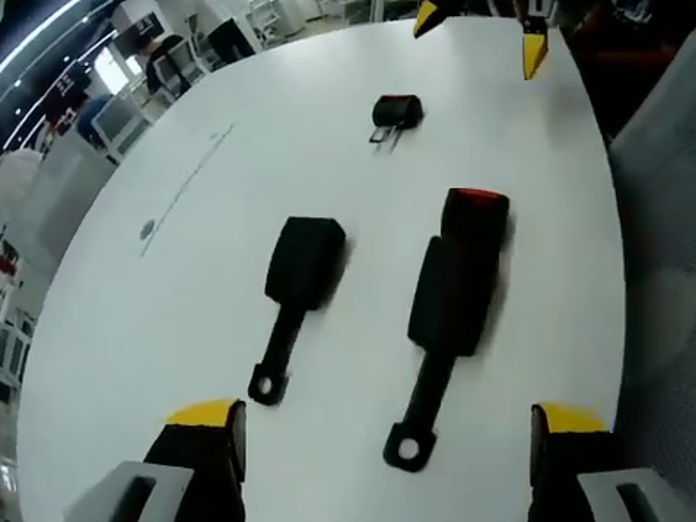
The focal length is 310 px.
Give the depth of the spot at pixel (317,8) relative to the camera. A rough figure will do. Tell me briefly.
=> Maybe 3.17 meters.
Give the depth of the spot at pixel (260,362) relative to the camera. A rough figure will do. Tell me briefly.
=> Maybe 0.23 meters.
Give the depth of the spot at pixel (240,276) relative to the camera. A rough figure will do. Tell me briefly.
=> Maybe 0.29 meters.
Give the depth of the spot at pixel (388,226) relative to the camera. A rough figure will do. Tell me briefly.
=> Maybe 0.26 meters.
